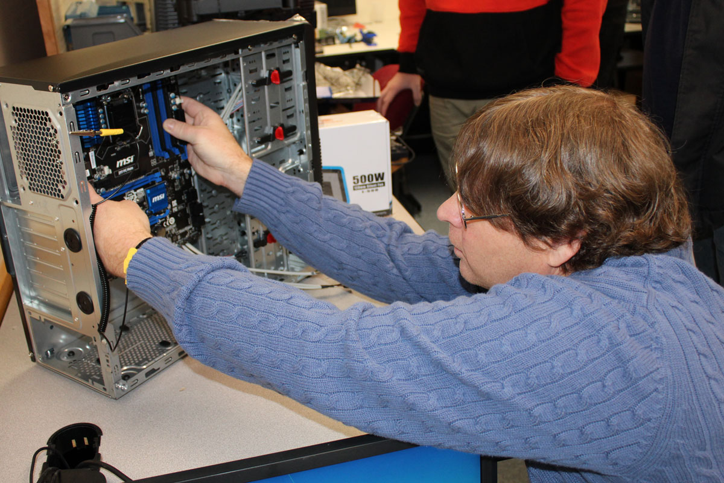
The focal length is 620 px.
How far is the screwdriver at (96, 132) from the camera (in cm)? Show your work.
Opposite edges: (69, 133), (123, 131)
True size across the line of sight ≈ 8.2 cm
Apparent size = √((123 - 69)² + (133 - 131)²) = 54 px
Distance = focal length × true size / apparent size = 620 × 8.2 / 54 = 94.1 cm
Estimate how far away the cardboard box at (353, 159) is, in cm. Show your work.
Opposite edges: (367, 110), (367, 211)
True size across the line of sight ≈ 28.5 cm
Apparent size = 211 - 110 = 101 px
Distance = focal length × true size / apparent size = 620 × 28.5 / 101 = 175.0 cm
